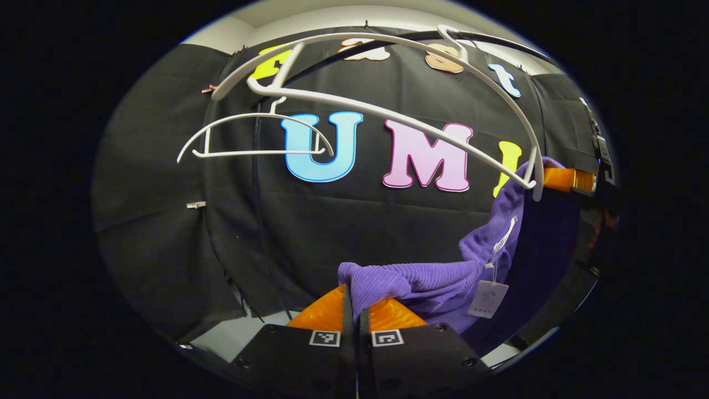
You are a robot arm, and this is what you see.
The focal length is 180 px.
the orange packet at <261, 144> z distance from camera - no orange packet in view
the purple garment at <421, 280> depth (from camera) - 5.1 inches
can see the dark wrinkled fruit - no
